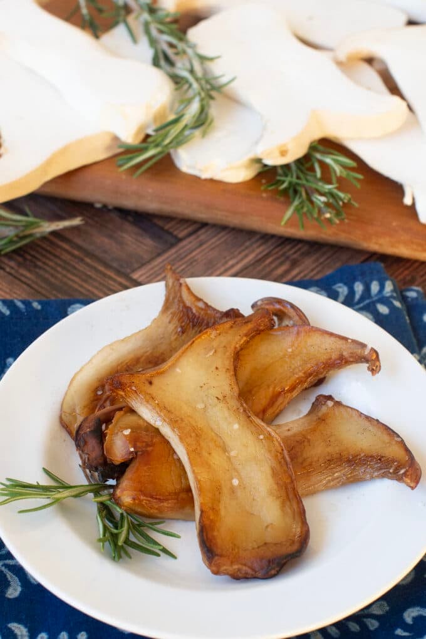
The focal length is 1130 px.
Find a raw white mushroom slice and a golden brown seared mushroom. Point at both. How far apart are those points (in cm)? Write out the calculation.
Raw white mushroom slice: pixel (290, 85), depth ≈ 62.8 cm
Golden brown seared mushroom: pixel (307, 448), depth ≈ 46.1 cm
Difference across the image ≈ 18.3 cm
Depth difference = 62.8 − 46.1 = 16.7 cm
Distance = √(difference across the image² + depth difference²) = √(18.3² + 16.7²) = 24.8 cm
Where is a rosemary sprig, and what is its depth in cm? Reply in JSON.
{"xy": [316, 186], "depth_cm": 60.1}
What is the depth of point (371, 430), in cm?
46.5
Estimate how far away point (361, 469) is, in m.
0.461
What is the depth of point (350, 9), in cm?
70.0
